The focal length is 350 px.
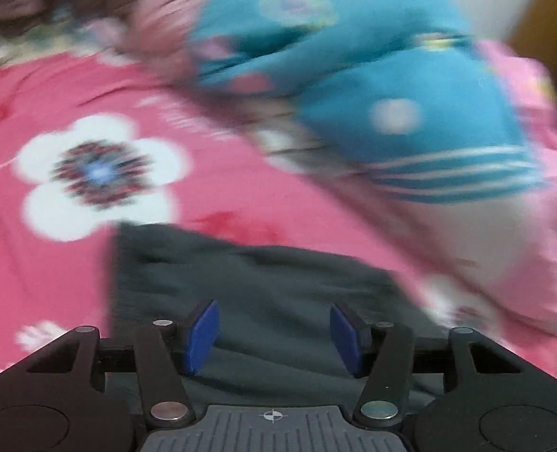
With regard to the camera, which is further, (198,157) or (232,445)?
(198,157)

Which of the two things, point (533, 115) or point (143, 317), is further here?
point (533, 115)

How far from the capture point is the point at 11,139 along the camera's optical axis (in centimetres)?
36.2

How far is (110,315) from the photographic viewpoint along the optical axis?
0.902 feet

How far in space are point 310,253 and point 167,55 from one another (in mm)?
494

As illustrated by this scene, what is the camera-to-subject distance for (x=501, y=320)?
22.04 inches

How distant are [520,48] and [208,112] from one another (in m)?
2.158

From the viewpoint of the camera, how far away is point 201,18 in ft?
1.754

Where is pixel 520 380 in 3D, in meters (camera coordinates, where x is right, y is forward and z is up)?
(0.055, 0.061, -0.035)

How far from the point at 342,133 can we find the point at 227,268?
0.314 m

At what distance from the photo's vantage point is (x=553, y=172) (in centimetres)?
51.7

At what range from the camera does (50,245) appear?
0.303 metres

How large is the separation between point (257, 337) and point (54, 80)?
1.729 ft

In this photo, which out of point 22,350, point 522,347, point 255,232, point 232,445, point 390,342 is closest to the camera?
point 232,445

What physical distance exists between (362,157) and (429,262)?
0.708 ft

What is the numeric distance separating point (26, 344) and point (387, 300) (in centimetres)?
39.1

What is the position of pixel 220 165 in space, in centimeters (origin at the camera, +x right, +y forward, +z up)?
(-8.6, 51.8, 8.9)

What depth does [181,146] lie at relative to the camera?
0.508 meters

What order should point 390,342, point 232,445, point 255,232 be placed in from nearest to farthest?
1. point 232,445
2. point 390,342
3. point 255,232

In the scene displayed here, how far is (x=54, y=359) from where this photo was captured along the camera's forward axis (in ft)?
0.245

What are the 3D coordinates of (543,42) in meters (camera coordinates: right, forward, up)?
(1.717, 1.582, 1.185)

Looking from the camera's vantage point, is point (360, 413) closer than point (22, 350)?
Yes

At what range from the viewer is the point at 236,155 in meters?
0.558
